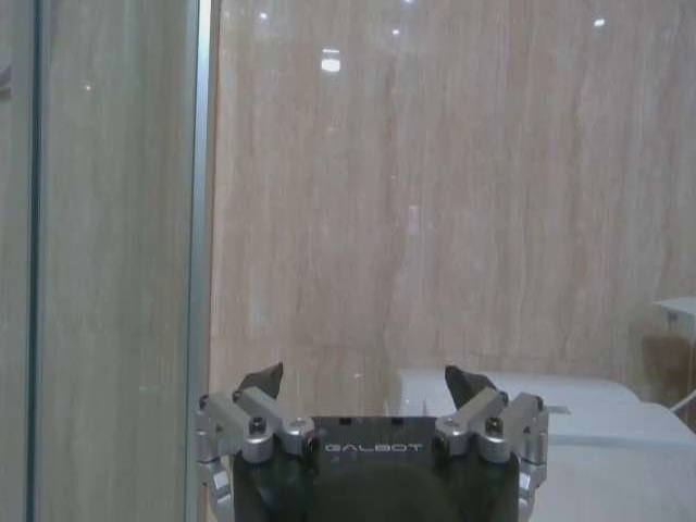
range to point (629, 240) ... 0.743 meters
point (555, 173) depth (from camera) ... 0.743 meters
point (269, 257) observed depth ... 0.706 meters
